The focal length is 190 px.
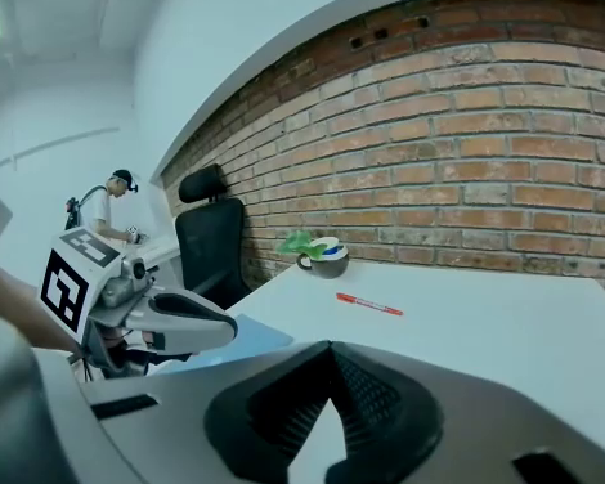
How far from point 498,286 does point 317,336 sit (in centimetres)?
36.7

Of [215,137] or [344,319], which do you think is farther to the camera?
[215,137]

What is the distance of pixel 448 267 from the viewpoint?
0.457 meters

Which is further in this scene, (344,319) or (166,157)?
(166,157)

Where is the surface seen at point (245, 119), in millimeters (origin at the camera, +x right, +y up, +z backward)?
(-272, 552, -803)

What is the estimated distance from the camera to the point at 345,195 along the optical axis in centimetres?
61.0

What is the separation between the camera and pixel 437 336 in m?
0.225

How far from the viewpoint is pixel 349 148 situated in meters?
0.546

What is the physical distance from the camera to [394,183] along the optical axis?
492 mm

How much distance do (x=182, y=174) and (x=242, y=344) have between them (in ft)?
5.478

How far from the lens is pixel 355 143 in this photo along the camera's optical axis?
0.528 m

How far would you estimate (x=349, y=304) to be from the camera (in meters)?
0.362

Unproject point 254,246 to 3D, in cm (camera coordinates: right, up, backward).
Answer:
(-26.8, -2.4, -108.2)

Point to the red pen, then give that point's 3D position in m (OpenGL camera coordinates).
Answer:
(370, 301), at (0.129, -0.117, -0.351)

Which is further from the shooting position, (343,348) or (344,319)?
(344,319)

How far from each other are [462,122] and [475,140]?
5.3cm

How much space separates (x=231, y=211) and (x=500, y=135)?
109.7 centimetres

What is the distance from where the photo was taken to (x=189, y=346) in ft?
0.526
